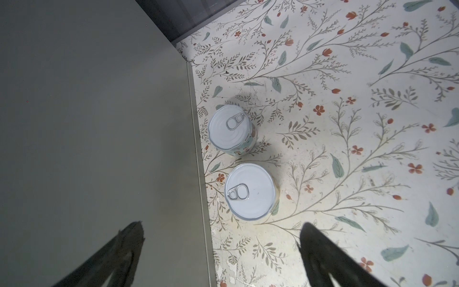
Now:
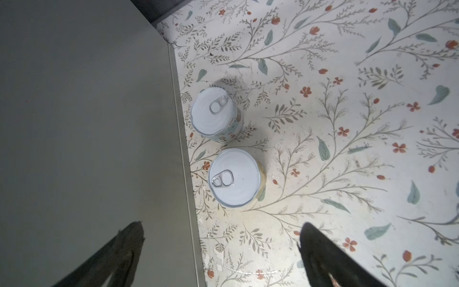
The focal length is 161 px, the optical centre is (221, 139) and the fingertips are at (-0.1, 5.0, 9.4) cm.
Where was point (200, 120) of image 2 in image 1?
[217, 134]
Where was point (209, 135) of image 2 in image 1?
[225, 150]
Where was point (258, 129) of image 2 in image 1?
[272, 144]
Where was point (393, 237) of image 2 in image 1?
[411, 259]
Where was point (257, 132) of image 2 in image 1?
[271, 148]
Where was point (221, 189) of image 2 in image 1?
[237, 202]
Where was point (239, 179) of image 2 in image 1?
[255, 193]
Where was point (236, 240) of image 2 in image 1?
[249, 254]
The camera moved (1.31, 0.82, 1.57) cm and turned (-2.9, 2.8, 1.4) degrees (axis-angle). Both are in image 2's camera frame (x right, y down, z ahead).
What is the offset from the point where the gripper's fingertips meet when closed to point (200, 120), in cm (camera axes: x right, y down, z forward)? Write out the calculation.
Same point in image 1: (217, 134)
Lens distortion: small
With the camera's turn undone = (217, 134) rotated by (2.9, -2.8, -1.4) degrees = (209, 126)
Parallax in x = 209 - 200 = 9 px, too small to triangulate
Depth: about 26.0 cm
Right of the camera = (x - centre x) * depth / focal length = (200 - 221) * 26.0 / 161 = -3.4 cm
Down from the camera = (y - centre y) * depth / focal length = (120 - 139) * 26.0 / 161 = -3.1 cm
Offset = (right, down, depth) - fingertips = (-3.4, -3.1, 26.0) - (-0.1, 5.0, 9.4) = (-3.3, -8.1, 16.6) cm
Between the fingers? no
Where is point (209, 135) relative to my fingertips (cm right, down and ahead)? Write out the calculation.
Same point in image 1: (225, 150)
Lens distortion: small
With the camera's turn undone = (225, 150) rotated by (2.9, -2.8, -1.4) degrees = (217, 142)
Parallax in x = 217 - 209 = 8 px, too small to triangulate
Depth: about 24.9 cm
Right of the camera = (x - centre x) * depth / focal length = (209 - 221) * 24.9 / 161 = -1.9 cm
Down from the camera = (y - centre y) * depth / focal length = (135 - 139) * 24.9 / 161 = -0.6 cm
Offset = (right, down, depth) - fingertips = (-1.9, -0.6, 24.9) - (-0.1, 5.0, 9.4) = (-1.8, -5.6, 15.5) cm
Between the fingers? no
